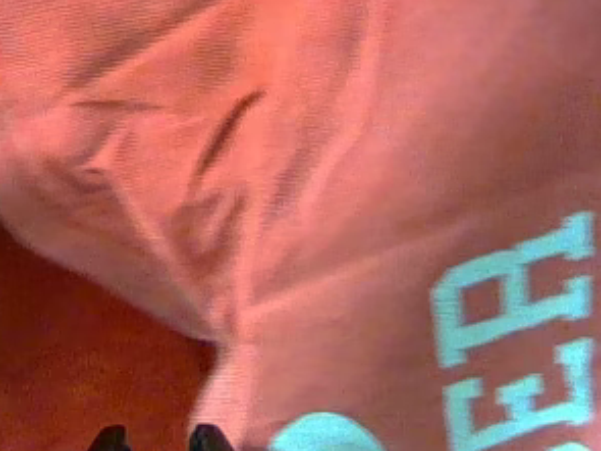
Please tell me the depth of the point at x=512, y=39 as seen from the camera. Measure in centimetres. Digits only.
17.3

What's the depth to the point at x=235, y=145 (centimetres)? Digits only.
15.3

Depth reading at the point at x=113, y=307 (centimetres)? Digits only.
15.6

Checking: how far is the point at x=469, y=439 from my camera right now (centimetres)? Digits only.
21.8

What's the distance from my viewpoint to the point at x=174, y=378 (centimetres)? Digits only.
16.0

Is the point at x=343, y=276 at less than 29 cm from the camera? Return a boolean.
true

